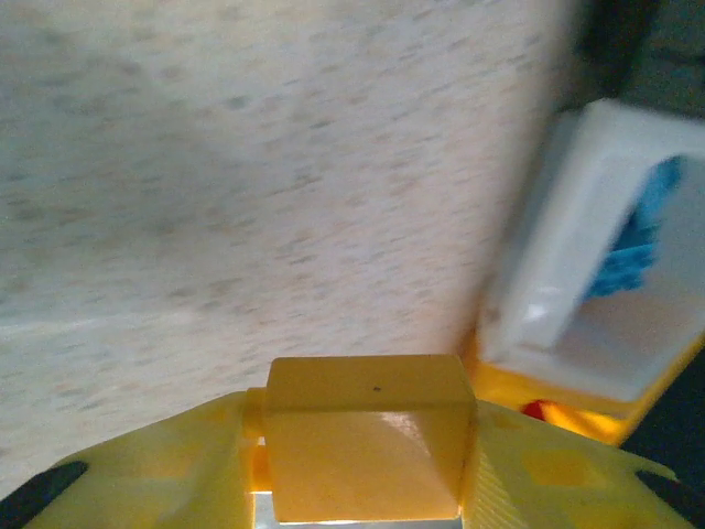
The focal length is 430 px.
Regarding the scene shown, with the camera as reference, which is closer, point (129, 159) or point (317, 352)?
point (129, 159)

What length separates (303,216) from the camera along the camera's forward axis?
0.126 metres

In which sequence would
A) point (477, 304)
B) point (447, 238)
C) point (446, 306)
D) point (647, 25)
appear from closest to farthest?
point (647, 25), point (447, 238), point (446, 306), point (477, 304)

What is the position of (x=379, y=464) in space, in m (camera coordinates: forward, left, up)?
(0.080, -0.005, -0.037)

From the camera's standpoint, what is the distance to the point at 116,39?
0.078 meters

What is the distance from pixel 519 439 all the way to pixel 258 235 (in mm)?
82

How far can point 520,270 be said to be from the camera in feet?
0.553

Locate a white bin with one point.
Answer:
[584,276]

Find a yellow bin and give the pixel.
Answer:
(578, 410)

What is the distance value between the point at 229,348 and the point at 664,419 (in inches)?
24.70

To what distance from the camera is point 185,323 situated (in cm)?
12.0

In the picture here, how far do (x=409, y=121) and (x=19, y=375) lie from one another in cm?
12.3

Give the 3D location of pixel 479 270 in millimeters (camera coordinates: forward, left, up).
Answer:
(213, -63, -3)

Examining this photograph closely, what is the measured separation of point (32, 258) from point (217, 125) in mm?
48

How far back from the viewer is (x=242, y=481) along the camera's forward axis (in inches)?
2.72

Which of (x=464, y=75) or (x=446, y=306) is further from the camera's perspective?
(x=446, y=306)

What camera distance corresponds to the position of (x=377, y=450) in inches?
3.08

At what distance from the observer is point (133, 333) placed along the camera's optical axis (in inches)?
4.40

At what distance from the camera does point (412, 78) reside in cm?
12.4

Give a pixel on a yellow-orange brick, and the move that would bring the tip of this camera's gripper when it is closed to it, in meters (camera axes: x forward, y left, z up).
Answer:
(365,413), offset (-0.018, -0.001, 0.008)
